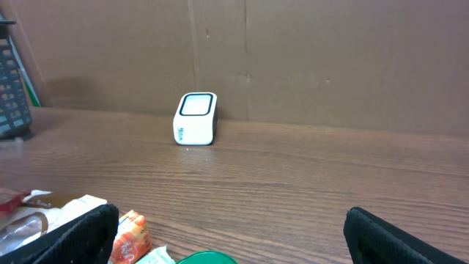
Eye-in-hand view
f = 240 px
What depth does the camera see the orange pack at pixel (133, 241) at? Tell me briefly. Depth: 270 millimeters.
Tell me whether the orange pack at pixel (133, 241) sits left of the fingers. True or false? True
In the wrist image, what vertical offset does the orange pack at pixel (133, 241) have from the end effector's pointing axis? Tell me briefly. Should be 156 millimeters down.
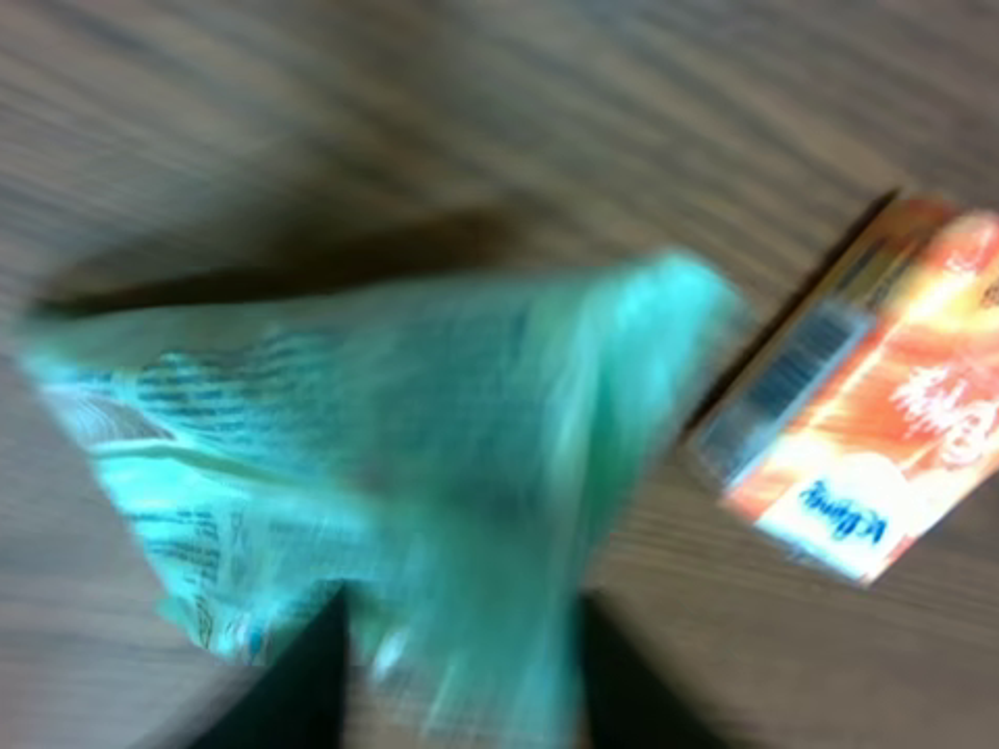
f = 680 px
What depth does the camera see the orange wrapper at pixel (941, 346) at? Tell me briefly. Depth: 131 millimeters.
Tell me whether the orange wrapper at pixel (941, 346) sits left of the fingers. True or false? False
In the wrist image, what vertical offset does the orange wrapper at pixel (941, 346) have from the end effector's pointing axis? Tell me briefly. Should be 21 millimeters up.
